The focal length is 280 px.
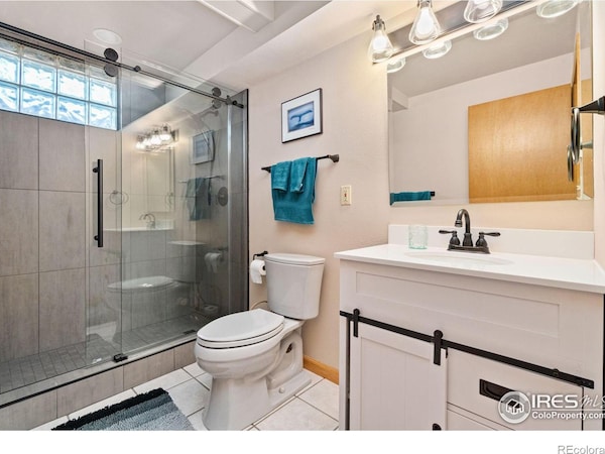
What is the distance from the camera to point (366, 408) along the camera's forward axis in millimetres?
1073

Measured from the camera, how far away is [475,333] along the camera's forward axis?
0.83 metres

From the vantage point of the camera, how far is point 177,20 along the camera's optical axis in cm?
173

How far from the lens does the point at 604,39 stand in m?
0.80

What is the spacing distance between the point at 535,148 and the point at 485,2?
25.2 inches

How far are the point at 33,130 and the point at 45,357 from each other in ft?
4.92

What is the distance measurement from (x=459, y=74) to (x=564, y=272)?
1.01 m

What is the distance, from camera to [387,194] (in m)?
1.52

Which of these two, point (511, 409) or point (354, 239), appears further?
point (354, 239)

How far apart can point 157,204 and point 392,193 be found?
1.57 metres

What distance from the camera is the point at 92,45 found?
1.74 metres

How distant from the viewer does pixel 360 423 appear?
42.9 inches

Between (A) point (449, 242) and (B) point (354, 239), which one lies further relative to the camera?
(B) point (354, 239)

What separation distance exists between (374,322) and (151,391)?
1373 mm

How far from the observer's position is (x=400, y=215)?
4.85 ft

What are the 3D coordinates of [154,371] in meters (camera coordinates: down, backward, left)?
(0.90, -1.75, 0.92)

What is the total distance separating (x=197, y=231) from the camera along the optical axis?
2.18 metres

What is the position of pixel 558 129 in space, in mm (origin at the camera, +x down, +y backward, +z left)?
(-379, -1106, -996)

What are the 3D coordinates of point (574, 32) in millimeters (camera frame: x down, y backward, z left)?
(-739, -1080, -1034)

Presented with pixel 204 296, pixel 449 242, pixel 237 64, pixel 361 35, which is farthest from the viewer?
pixel 204 296

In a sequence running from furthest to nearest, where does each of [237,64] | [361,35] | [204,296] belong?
[204,296] → [237,64] → [361,35]

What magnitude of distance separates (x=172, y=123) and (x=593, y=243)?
7.73 feet

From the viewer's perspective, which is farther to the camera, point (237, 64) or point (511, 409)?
point (237, 64)
